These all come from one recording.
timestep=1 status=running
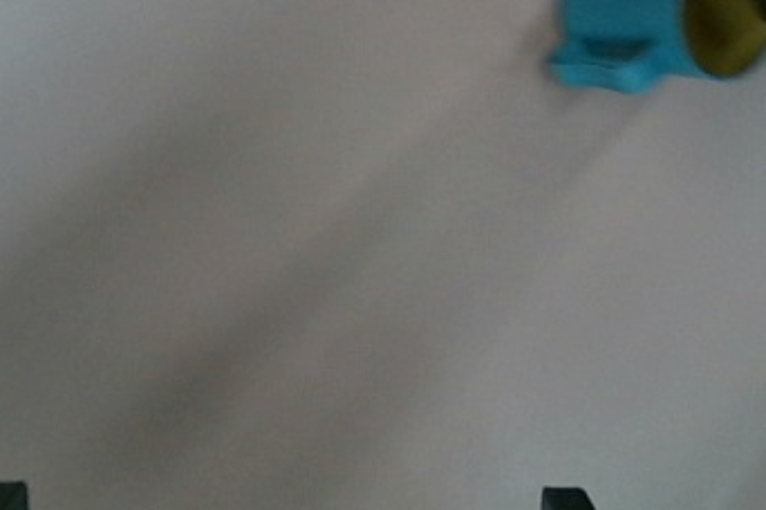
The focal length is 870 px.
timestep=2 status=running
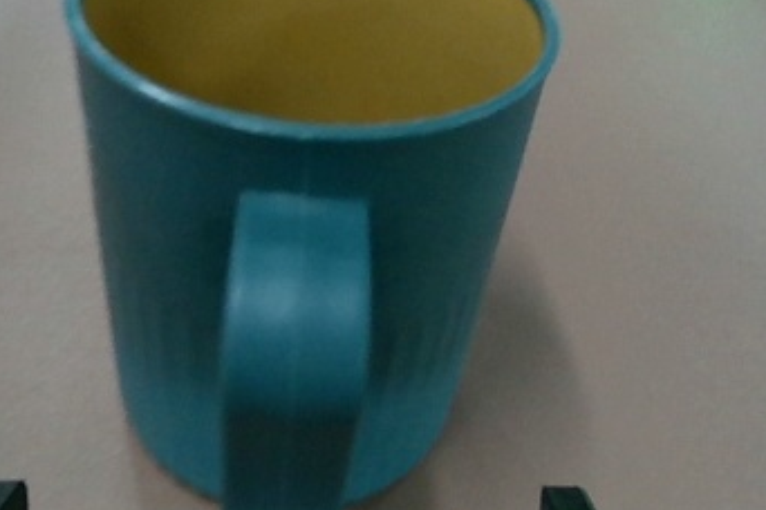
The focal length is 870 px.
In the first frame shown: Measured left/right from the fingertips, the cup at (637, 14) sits 6.4 inches to the right.
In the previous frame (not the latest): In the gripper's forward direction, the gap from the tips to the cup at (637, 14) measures 11.8 inches.
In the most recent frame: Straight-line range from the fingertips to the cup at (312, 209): 2.9 inches.
